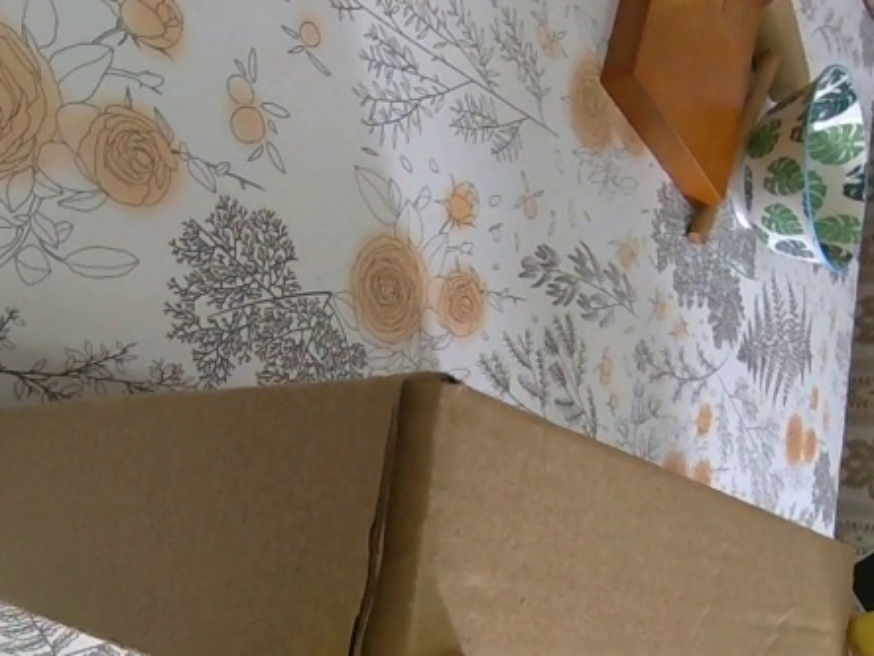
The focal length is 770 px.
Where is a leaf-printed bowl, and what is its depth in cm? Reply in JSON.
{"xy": [802, 174], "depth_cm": 43.0}
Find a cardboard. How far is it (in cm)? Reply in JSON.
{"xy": [341, 538], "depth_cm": 9.3}
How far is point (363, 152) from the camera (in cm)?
26.8
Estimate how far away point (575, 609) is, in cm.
11.2
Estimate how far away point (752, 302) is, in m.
0.527
